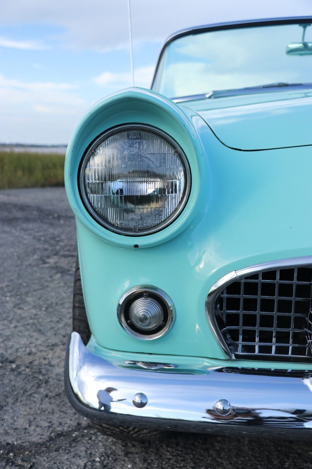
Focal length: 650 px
[request] is the headlight bezel seen at <183, 195> thinner than 0.4m across
Answer yes or no.
[reply] Yes.
[request] Edge to edge, how wide is the chrome parking light bezel seen at <154, 293> in m?
[reply] 0.098m.
[request] Can you tell how far the headlight bezel seen at <183, 195> is from the camera in m?
[reply] 1.070m.
[request] Does the chrome headlight ring fit in 0.08m of space side to side? Answer yes or no.
[reply] No.
[request] How far is the chrome headlight ring from where the picture was taken in m?
[reply] 1.072m.
